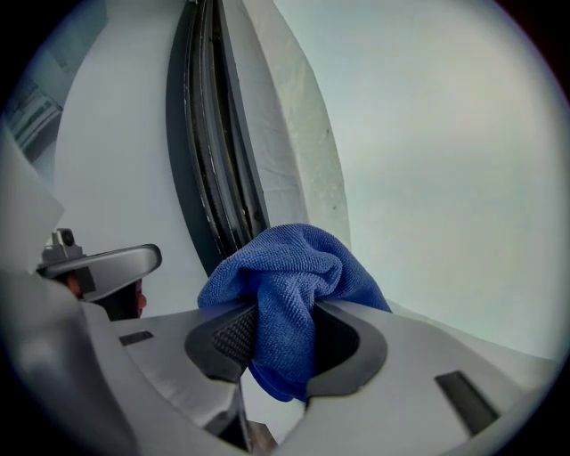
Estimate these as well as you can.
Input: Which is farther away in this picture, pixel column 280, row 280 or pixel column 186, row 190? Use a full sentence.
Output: Between pixel column 280, row 280 and pixel column 186, row 190, the greater distance from the camera belongs to pixel column 186, row 190.
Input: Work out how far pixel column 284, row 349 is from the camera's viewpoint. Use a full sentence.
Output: From the viewpoint of this photo, pixel column 284, row 349 is 71 millimetres away.
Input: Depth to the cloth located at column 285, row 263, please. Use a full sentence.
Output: The depth at the cloth located at column 285, row 263 is 86 millimetres.
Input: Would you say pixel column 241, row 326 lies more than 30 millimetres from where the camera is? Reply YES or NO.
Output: YES
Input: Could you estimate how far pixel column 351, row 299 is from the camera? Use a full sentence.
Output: Seen from the camera, pixel column 351, row 299 lies at a depth of 94 millimetres.
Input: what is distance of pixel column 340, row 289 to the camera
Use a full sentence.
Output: Pixel column 340, row 289 has a depth from the camera of 94 millimetres.
